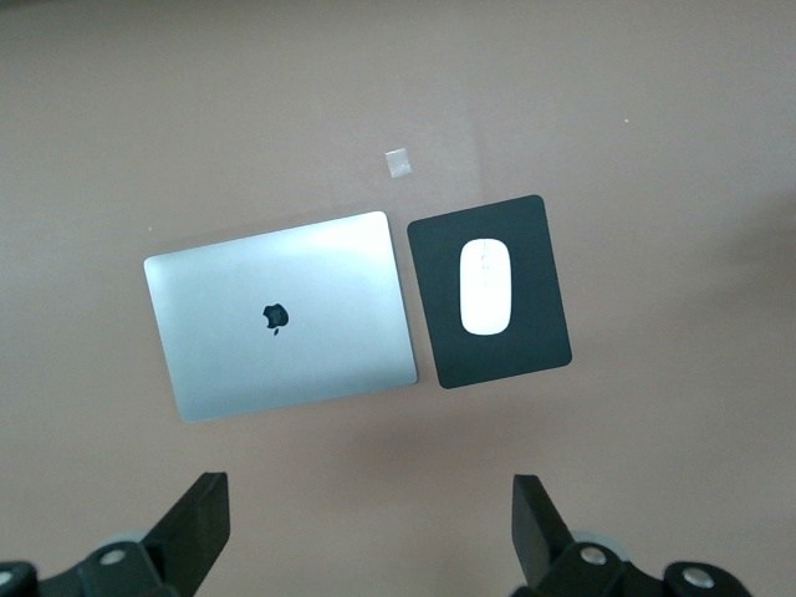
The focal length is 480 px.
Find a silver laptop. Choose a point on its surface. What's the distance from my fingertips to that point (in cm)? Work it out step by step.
Where the fingertips would meet: at (371, 486), depth ≈ 16.4 cm
Silver laptop: at (282, 317), depth ≈ 57.9 cm
Forward = object depth − fingertip depth = 57.9 − 16.4 = 41.5 cm
Right of the fingertips ≈ -13.2 cm
Down from the fingertips ≈ -4.6 cm
Total distance = √(forward² + right² + down²) = √(41.5² + (-13.2)² + (-4.6)²) = 43.8 cm
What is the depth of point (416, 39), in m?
0.55
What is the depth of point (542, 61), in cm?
54.5
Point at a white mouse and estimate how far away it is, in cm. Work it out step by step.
Location: (485, 264)
Opposite edges: (485, 239), (485, 335)
Size in pixels = 335 − 239 = 96 px
Real size ≈ 11.4 cm
Distance from the camera = focal length × real size / size in pixels = 480 × 11.4 / 96 = 57.0 cm
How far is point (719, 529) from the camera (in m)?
0.59
